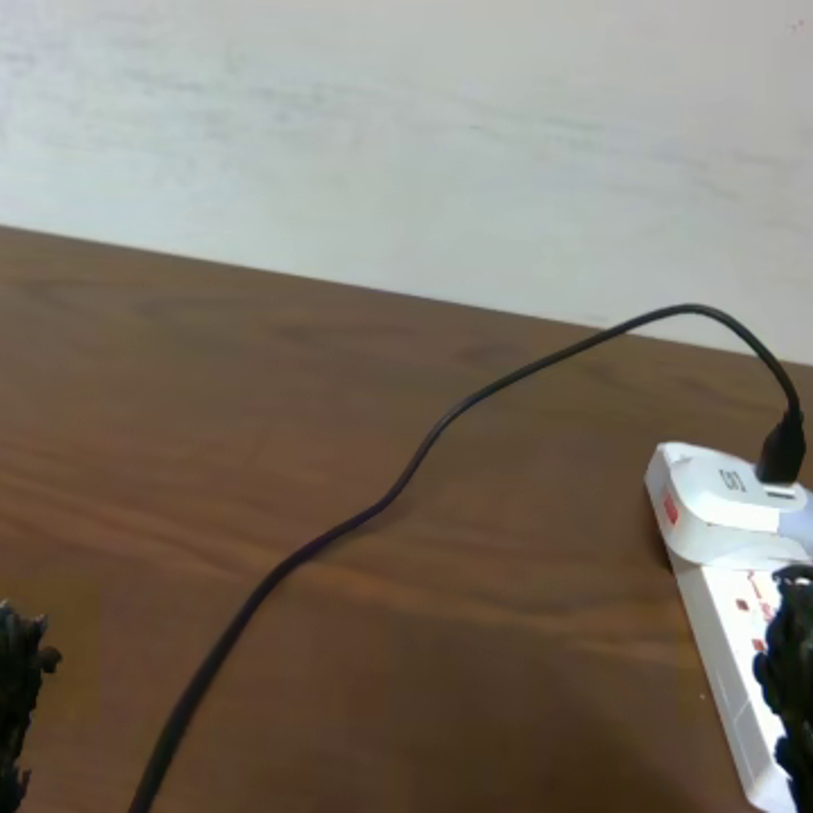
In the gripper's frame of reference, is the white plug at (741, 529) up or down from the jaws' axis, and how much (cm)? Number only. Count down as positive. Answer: 11.0
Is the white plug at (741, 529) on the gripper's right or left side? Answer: right
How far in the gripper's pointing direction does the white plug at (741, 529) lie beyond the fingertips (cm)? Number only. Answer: 19.4
